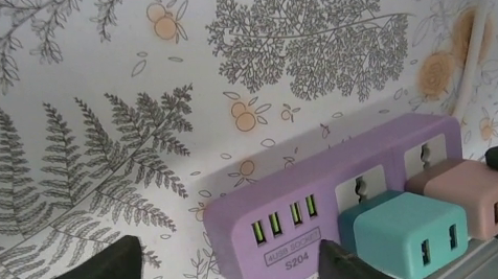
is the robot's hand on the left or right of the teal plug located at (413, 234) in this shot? left
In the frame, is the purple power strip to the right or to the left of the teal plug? left
